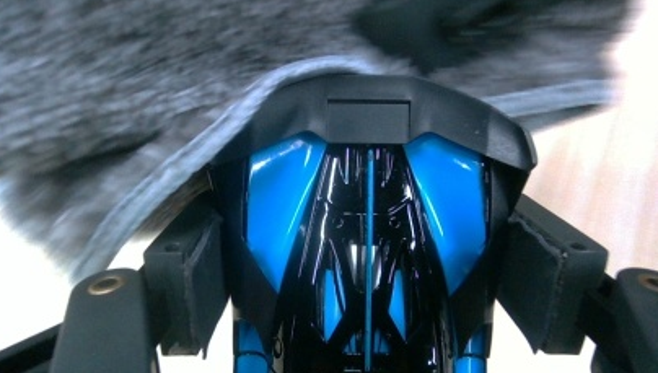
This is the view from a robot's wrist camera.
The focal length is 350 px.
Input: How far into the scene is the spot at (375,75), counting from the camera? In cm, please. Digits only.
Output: 6.8
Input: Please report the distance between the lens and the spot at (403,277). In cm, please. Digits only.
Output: 7.4
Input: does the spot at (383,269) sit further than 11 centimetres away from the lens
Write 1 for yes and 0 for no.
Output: 0
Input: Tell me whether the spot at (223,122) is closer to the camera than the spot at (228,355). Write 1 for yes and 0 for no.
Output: 1
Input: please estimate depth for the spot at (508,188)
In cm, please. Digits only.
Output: 7.4
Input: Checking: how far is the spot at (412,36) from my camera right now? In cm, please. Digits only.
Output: 7.8
